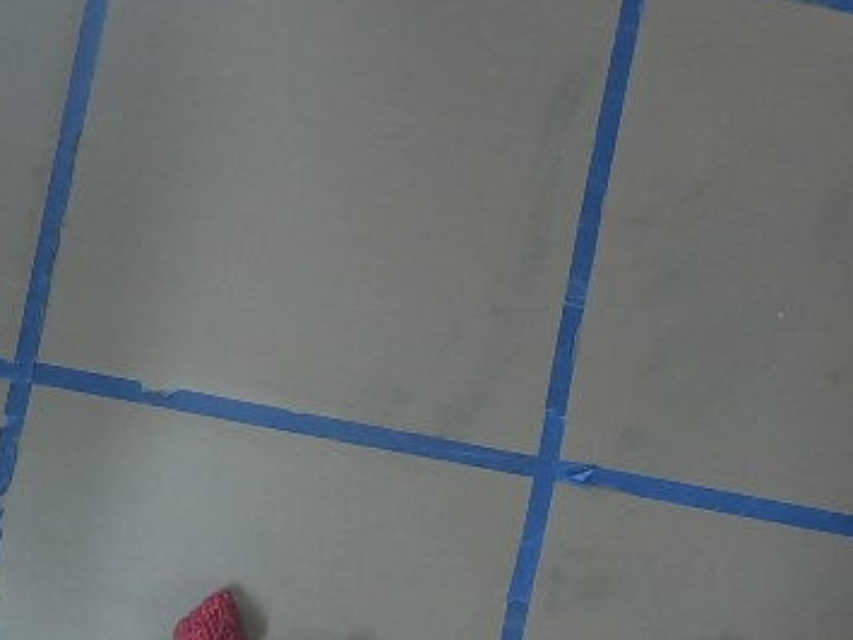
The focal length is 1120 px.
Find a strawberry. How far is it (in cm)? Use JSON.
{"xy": [207, 633], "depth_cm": 49.5}
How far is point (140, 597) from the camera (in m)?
0.511
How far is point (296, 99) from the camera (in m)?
0.511
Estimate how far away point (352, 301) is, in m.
0.511
